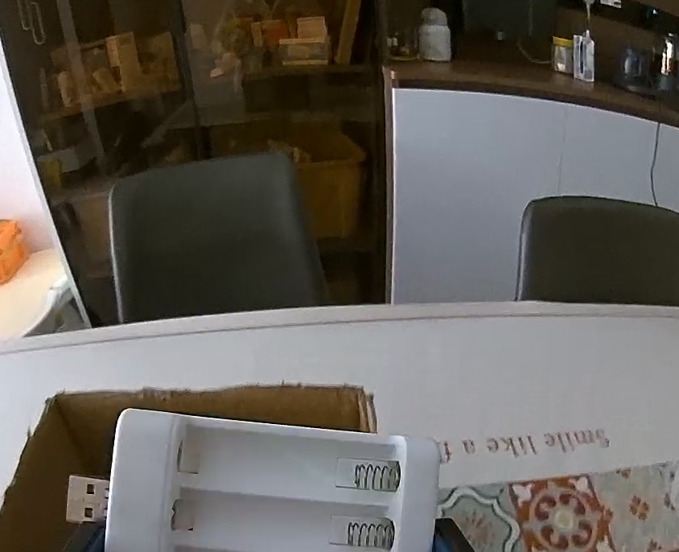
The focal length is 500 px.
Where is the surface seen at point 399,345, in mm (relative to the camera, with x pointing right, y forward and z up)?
(73, 598, -83)

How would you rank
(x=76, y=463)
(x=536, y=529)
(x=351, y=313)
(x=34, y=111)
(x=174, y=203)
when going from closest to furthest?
(x=76, y=463), (x=536, y=529), (x=351, y=313), (x=174, y=203), (x=34, y=111)

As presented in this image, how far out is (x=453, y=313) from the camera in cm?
65.6

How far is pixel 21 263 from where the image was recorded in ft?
4.665

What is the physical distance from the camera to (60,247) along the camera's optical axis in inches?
45.95

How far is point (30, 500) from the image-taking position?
25.8 centimetres

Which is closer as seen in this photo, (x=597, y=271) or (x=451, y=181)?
(x=597, y=271)

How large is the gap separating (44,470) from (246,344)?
33.6 cm

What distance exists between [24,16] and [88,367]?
91.7 centimetres

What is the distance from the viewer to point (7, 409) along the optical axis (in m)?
0.509

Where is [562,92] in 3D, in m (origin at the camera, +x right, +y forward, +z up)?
(0.485, 0.953, 0.421)

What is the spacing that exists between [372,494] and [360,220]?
3.969ft

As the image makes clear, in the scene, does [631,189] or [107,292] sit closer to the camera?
[631,189]

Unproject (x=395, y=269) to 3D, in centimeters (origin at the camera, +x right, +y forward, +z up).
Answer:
(13.0, 116.2, 1.6)

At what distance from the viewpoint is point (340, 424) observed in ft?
1.082

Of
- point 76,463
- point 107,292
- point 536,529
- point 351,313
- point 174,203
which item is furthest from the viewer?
point 107,292

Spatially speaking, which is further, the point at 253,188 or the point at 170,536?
the point at 253,188

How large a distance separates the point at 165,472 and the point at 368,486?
45 mm

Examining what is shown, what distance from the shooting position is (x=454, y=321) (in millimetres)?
641

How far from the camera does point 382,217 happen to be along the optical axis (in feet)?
3.941

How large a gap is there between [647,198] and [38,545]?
1.331m

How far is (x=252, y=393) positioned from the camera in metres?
0.319

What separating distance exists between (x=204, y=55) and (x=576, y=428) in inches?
40.38
